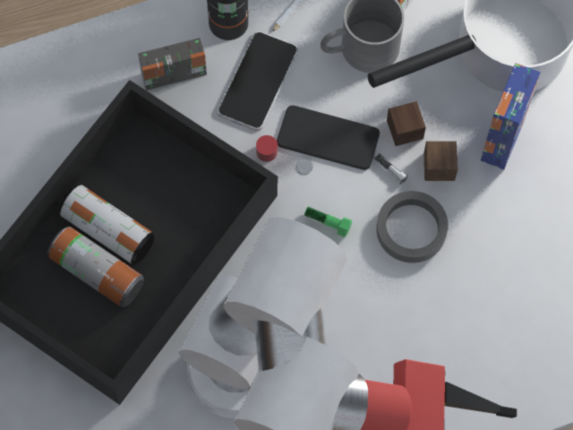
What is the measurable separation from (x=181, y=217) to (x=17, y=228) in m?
0.239

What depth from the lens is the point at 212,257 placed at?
241.4 cm

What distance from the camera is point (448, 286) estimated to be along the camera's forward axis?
8.138 ft

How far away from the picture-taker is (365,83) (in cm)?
259.3

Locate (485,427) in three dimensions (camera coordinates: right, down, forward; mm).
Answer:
(274, 293, 2408)

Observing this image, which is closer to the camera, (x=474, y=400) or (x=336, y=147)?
(x=474, y=400)

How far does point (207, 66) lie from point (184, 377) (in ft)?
1.570

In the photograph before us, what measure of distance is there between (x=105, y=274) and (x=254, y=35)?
1.464 ft

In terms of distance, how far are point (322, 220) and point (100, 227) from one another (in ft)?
1.035

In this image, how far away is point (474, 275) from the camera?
8.158 feet

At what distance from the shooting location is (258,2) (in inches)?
103.94

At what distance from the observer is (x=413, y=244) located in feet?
8.212

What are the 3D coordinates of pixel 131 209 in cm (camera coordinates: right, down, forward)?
(-22.4, -0.8, 251.6)

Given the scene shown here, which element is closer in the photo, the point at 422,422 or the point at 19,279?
the point at 422,422

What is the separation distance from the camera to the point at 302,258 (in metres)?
1.932

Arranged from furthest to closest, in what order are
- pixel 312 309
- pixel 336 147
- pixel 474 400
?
pixel 336 147 → pixel 474 400 → pixel 312 309

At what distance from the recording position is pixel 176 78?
8.456 feet
